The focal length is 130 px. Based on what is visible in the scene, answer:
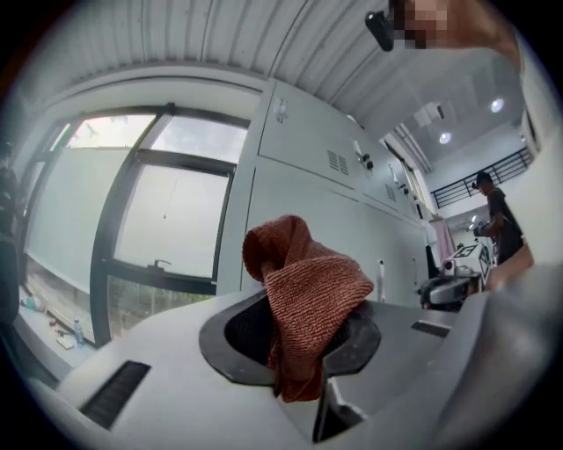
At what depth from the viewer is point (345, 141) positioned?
383 millimetres

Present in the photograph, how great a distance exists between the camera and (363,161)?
376 mm

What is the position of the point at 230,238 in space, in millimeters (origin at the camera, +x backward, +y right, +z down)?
(-174, -72, 20)

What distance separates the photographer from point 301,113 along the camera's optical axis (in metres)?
0.332

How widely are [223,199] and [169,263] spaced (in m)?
0.567

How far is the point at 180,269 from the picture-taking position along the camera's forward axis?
686 millimetres

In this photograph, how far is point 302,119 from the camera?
0.323 m

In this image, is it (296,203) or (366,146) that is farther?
(366,146)

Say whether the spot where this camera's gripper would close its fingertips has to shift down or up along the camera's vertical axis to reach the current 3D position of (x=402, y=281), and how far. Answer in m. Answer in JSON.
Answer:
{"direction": "down", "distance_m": 0.133}

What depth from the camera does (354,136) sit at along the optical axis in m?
0.434

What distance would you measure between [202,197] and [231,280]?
904mm

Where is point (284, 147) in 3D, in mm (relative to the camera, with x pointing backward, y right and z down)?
(-261, 3, -165)

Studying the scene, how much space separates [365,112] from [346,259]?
2.041 meters

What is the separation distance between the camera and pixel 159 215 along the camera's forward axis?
0.708 m

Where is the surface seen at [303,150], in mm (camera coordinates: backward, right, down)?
(-282, 47, -170)

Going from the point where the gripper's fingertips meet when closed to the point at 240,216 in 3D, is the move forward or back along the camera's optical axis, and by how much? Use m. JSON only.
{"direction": "forward", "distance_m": 0.078}

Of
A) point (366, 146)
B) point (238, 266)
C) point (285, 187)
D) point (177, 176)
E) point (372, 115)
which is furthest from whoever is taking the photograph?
point (372, 115)

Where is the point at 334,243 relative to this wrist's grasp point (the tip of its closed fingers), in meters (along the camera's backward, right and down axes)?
(-0.134, 0.090, -0.015)

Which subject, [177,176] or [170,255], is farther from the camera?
[177,176]

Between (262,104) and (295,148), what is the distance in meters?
0.170

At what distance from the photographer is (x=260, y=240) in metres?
0.090

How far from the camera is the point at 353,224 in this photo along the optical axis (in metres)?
0.280

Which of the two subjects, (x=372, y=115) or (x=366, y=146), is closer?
(x=366, y=146)

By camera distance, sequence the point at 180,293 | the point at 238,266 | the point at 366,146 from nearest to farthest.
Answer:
1. the point at 238,266
2. the point at 366,146
3. the point at 180,293

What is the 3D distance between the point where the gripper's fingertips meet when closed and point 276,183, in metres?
0.173

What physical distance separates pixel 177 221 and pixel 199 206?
18.4 cm

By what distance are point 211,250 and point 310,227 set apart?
2.573 ft
